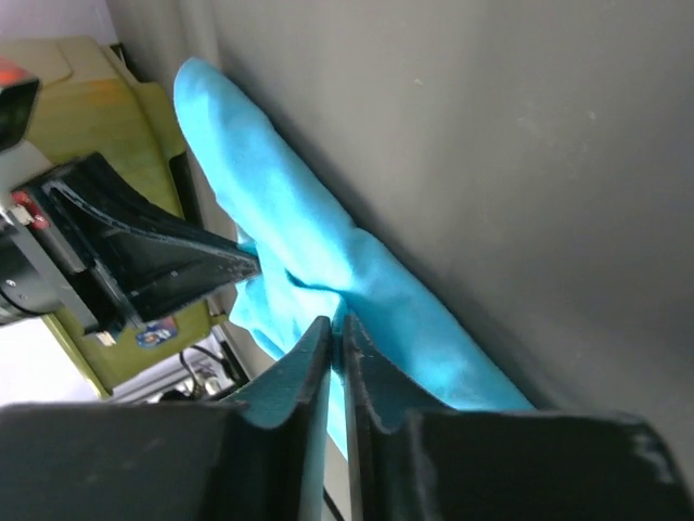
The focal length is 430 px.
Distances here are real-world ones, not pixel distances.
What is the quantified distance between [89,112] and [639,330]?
1.293 ft

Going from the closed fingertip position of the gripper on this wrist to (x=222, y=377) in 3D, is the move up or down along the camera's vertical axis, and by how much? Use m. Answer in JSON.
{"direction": "down", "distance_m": 0.150}

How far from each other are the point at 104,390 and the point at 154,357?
0.060 metres

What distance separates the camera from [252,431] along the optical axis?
0.034 metres

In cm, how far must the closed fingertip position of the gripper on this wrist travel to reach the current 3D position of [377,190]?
5.0

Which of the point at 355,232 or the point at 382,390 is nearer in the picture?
the point at 382,390

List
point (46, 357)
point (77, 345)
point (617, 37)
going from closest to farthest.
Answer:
point (617, 37) → point (77, 345) → point (46, 357)

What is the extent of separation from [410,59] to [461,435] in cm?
11.0

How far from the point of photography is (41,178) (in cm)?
22.5

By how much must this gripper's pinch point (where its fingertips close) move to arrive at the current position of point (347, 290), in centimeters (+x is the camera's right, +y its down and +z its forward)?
(0.4, -1.0, 1.2)

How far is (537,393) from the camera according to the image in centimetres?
12.5

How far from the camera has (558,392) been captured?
0.118 m

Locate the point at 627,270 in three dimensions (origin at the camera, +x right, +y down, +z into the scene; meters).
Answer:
(0.059, 0.001, 0.088)

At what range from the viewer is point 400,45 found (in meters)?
0.118

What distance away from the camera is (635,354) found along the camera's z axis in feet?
0.307

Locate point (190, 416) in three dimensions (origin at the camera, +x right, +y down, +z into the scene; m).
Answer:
(-0.012, 0.012, 0.033)

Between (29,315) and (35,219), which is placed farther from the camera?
(29,315)

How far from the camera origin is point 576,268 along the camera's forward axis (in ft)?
0.323

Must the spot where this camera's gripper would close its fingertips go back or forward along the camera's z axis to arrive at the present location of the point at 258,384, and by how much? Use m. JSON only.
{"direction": "back", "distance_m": 0.064}

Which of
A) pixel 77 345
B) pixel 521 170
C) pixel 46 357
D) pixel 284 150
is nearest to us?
pixel 521 170

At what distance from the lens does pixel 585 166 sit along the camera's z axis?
0.088 m

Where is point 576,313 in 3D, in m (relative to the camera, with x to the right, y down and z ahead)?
(0.056, 0.012, 0.103)

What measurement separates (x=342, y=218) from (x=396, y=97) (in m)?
0.054

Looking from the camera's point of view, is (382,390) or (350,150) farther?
(350,150)

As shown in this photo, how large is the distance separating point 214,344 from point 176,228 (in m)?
0.462

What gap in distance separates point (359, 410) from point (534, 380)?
0.251 ft

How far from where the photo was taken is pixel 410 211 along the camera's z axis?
143mm
